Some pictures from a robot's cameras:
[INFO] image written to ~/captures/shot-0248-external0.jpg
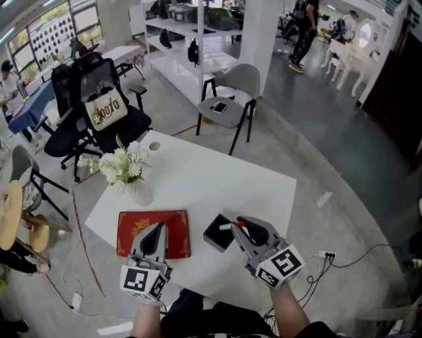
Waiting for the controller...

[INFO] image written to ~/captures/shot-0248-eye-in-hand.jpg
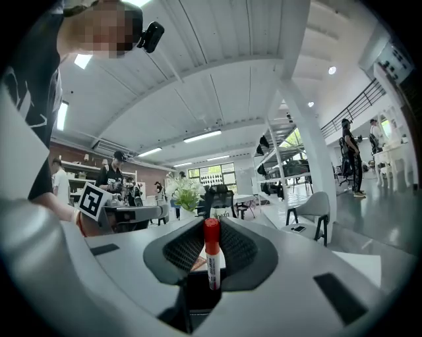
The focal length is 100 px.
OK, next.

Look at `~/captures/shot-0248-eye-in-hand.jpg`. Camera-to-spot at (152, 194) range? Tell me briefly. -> The camera is 4.12 metres from the spot at (152, 194).
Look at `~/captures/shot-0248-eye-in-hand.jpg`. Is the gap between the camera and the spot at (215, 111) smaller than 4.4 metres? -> yes
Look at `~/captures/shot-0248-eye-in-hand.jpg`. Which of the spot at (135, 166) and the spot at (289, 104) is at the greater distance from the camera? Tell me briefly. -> It's the spot at (135, 166).
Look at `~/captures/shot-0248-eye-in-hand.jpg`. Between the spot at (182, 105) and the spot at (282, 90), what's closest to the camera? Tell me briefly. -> The spot at (282, 90) is nearer the lens.
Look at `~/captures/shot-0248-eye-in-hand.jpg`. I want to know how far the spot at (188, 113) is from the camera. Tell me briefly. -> 2.32 metres.
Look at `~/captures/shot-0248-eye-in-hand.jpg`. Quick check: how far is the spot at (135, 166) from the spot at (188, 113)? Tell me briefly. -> ~3.58 metres
